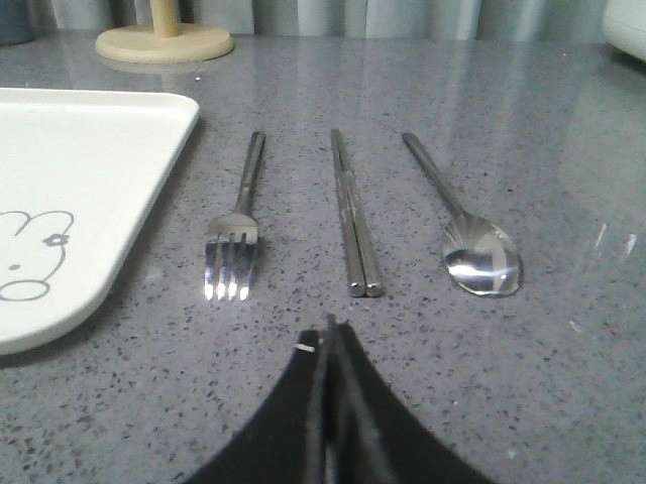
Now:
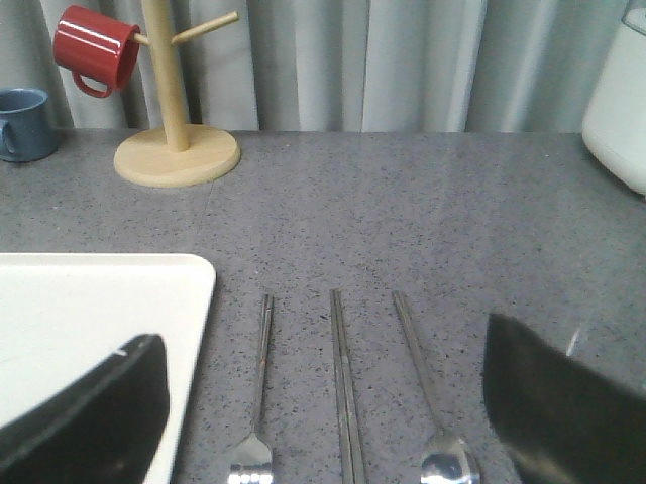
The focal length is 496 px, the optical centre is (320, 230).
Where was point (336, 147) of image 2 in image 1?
[338, 45]
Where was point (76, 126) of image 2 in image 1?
[58, 26]
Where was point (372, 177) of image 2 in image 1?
[377, 64]
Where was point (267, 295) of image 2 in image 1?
[258, 132]
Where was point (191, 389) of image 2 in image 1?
[164, 193]
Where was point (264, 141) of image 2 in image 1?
[260, 40]
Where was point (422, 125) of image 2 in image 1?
[430, 33]
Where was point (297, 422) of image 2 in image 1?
[290, 219]
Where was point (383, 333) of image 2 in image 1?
[392, 160]
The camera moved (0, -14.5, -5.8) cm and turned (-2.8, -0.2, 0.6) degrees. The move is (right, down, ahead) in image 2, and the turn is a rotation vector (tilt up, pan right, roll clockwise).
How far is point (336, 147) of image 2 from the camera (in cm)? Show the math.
Same point in image 1: (338, 45)
Lens distortion: small
With the camera's turn undone = (338, 45) rotated by (2.8, 0.2, -0.6) degrees = (338, 17)
Shift in y = 17 - 147 = -130 px
Pixels from centre = 17 - 230 = -213 px
Depth = (focal length * move down - pixels from centre * move ahead) / shift = (496 * (-14.5) - (-213) * (-5.8)) / (-130) = (-7192 - 1235.4) / (-130) = -8427.4 / (-130) = 64.8 cm
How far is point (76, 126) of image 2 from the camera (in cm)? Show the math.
Same point in image 1: (58, 26)
Lens distortion: small
With the camera's turn undone = (58, 26) rotated by (2.8, 0.2, -0.6) degrees = (52, 0)
Shift in y = 0 - 126 = -126 px
Pixels from centre = 0 - 230 = -230 px
Depth = (focal length * move down - pixels from centre * move ahead) / shift = (496 * (-14.5) - (-230) * (-5.8)) / (-126) = (-7192 - 1334) / (-126) = -8526 / (-126) = 67.7 cm
